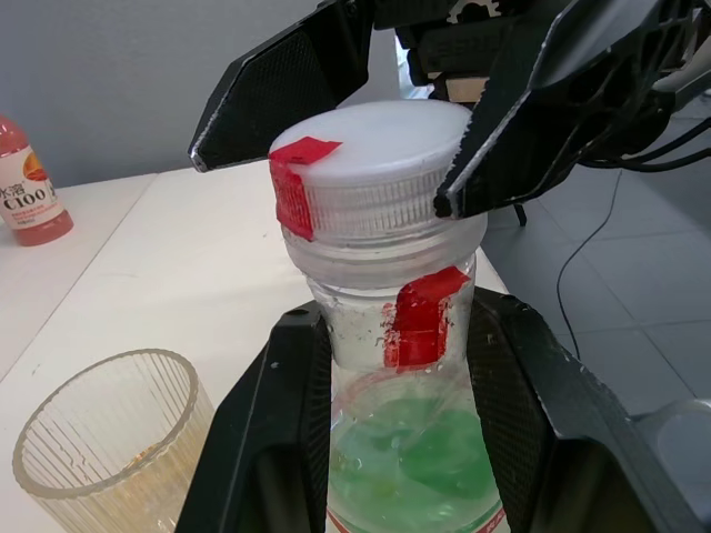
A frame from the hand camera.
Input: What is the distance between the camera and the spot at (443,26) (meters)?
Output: 0.119 meters
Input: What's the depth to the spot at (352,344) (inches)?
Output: 3.4 inches
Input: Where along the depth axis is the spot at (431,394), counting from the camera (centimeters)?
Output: 9.3 centimeters
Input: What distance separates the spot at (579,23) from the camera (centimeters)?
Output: 6.5 centimeters
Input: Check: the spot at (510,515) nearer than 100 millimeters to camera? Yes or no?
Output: yes
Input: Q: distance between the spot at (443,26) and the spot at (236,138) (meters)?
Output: 0.066 meters
